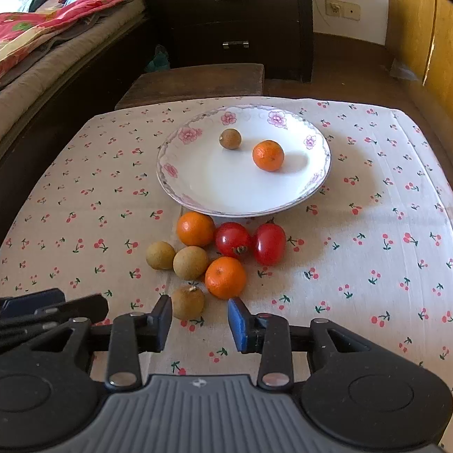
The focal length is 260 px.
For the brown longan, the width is 2.5cm.
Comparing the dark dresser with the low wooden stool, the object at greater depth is the dark dresser.
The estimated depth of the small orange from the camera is 24.9cm.
